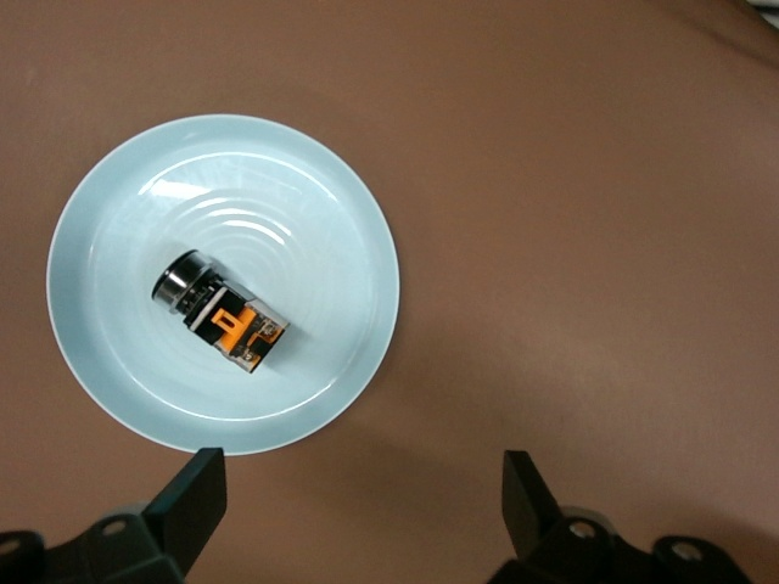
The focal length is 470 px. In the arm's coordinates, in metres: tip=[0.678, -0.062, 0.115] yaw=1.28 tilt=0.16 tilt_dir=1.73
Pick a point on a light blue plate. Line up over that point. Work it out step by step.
Light blue plate: at (241, 189)
Where the gripper would land: (349, 402)
Error right in the image ~ -0.059 m
Error up in the image ~ 0.123 m
Image right, in the arm's axes = (cos(yaw), sin(yaw)) = (cos(1.28), sin(1.28)) = (0.287, 0.958)
Image up, in the arm's axes = (-sin(yaw), cos(yaw)) = (-0.958, 0.287)
Move = error right * image right + error up * image up = -0.059 * (0.287, 0.958) + 0.123 * (-0.958, 0.287) = (-0.135, -0.021) m
Goal = tip + move = (0.678, -0.062) + (-0.135, -0.021) = (0.543, -0.083) m
Length of the move = sqrt((-0.135)**2 + (-0.021)**2) = 0.137 m
Lined up before moving (within 0.02 m)? 0.137 >= 0.02, so no
